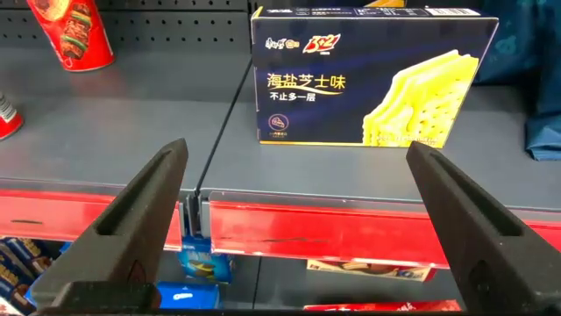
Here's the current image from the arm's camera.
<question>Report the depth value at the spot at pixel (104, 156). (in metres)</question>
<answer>approx. 0.253 m</answer>
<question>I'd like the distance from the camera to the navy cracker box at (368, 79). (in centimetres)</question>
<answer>approx. 21.8 cm</answer>
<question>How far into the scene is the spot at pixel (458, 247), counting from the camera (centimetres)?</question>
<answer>approx. 8.7 cm</answer>
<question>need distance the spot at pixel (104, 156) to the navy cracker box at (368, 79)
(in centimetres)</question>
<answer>approx. 23.2 cm</answer>
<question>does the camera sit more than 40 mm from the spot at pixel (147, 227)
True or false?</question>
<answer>true</answer>
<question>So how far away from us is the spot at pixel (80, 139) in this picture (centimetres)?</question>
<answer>approx. 27.4 cm</answer>
